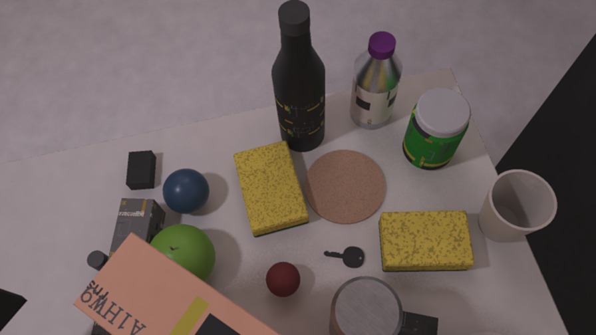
The bottle at (375, 82) lies at roughly 56.9 cm from the camera.
The 3D distance between the coaster at (344, 187) and the sponge at (425, 241) comes to 12.3 cm.
Between the sponge at (425, 241) and the point at (223, 101), the one that comes first in depth is the sponge at (425, 241).
The block at (141, 170) appears at a camera distance of 63.0 cm.
The camera sees the coaster at (344, 187) at a depth of 62.5 cm.
When the point at (366, 333) and the point at (429, 252) are compared by distance to the camera, the closer is the point at (366, 333).
The distance between the lens and the point at (527, 82) is 146.5 cm.
